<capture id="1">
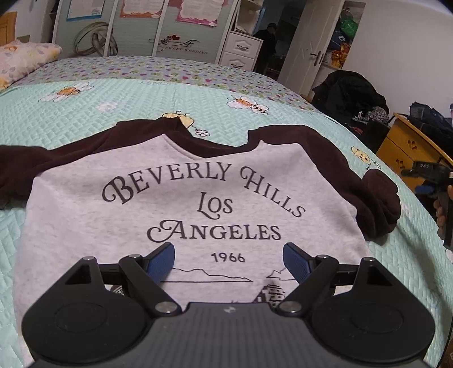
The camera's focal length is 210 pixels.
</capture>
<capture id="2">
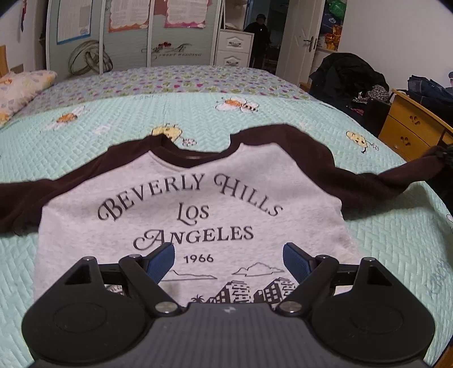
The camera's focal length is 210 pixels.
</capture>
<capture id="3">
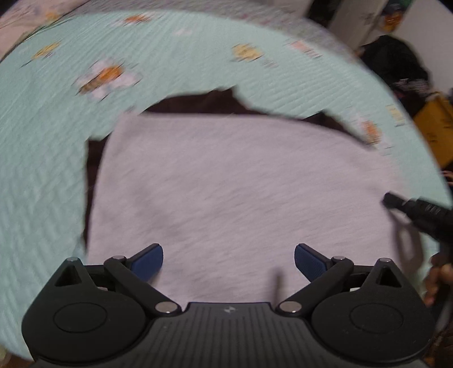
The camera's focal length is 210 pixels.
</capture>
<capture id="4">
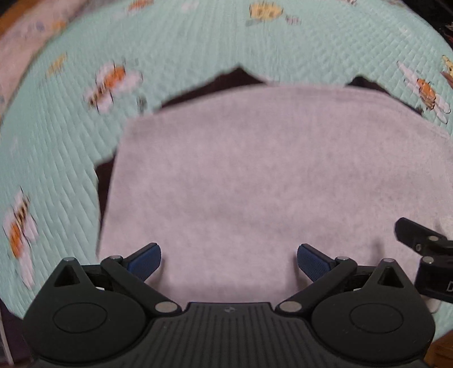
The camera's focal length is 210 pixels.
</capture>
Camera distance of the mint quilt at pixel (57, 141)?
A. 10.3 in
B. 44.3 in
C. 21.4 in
A.
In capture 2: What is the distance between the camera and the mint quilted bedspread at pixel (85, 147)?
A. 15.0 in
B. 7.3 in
A.
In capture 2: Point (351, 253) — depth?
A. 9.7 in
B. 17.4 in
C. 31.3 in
A.
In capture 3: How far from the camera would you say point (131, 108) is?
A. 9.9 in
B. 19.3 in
A.
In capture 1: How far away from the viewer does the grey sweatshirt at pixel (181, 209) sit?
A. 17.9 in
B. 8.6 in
B.
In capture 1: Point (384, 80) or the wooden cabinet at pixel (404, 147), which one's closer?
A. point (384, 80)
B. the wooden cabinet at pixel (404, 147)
B.
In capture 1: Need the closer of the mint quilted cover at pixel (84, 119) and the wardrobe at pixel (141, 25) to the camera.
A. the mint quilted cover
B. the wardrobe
A.
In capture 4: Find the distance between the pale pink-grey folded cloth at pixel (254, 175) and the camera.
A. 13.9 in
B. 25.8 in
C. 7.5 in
C.
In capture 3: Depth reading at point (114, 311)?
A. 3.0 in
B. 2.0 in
B.
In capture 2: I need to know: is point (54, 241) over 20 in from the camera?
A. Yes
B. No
B.
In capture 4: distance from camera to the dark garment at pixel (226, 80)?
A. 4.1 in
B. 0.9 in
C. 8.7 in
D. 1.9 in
C.
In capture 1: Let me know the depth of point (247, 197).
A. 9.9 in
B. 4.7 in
A.
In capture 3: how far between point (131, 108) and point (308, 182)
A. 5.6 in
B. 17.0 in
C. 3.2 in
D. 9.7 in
D.
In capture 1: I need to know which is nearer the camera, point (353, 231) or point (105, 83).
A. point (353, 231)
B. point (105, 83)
A.
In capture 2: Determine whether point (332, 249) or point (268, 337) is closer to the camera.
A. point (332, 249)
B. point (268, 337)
B.
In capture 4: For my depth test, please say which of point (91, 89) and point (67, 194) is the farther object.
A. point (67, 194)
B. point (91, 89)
B.
